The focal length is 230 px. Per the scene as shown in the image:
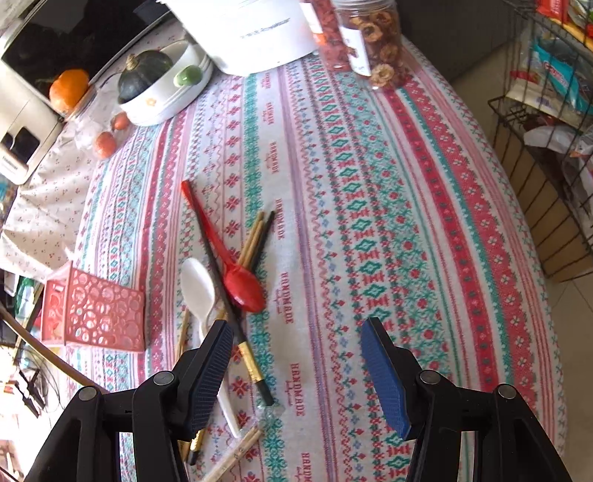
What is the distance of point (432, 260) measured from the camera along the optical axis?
0.183 meters

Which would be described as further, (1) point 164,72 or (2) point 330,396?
(1) point 164,72

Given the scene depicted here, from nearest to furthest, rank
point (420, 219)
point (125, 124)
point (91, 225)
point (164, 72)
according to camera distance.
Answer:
point (420, 219), point (164, 72), point (91, 225), point (125, 124)

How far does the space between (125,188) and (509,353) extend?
0.486 meters

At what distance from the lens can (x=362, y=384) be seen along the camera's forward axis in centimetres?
17.1

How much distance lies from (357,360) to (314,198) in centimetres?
13.8

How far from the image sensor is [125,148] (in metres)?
0.404

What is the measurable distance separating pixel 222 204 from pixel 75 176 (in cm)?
58.9

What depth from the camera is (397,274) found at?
0.623 feet

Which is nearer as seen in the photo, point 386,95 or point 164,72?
point 386,95

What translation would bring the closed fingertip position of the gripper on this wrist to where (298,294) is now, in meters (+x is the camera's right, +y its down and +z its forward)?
(-0.001, -0.001, 0.083)

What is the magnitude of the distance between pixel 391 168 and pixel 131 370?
33.8cm

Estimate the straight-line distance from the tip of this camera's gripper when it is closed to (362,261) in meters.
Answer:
0.092

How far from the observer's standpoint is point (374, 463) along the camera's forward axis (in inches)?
5.59

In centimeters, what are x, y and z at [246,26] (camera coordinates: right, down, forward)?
(-6.1, -26.6, 24.2)

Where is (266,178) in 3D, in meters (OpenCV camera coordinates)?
(-0.031, -0.070, 0.264)

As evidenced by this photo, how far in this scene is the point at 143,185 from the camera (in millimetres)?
336

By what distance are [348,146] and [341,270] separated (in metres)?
0.120

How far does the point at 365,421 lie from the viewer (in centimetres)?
15.9

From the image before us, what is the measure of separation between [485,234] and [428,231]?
4.6 cm

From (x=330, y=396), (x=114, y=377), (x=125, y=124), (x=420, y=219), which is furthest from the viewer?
(x=125, y=124)

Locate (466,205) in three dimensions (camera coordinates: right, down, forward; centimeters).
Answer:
(13.1, -3.4, 18.4)

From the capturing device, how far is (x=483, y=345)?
14.7 centimetres

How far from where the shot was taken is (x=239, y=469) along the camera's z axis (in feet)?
0.560

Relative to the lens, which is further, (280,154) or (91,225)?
(91,225)

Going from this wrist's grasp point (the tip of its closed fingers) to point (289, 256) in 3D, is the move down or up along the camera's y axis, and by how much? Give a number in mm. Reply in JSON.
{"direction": "up", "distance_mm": 31}

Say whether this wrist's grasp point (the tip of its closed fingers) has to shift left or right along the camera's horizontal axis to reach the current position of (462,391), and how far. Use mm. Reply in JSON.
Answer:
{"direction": "right", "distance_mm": 52}
